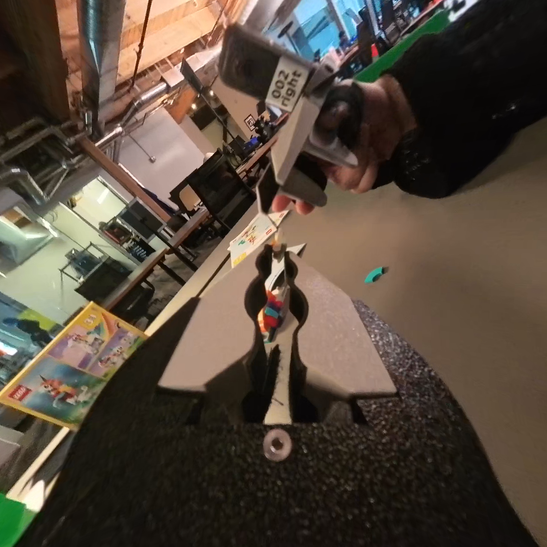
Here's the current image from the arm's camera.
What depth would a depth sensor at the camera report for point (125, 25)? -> It's about 11.8 feet away.
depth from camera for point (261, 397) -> Estimated at 0.7 feet.
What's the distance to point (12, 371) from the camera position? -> Somewhere near 15.2 feet.
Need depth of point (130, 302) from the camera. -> Close to 9.0 feet.
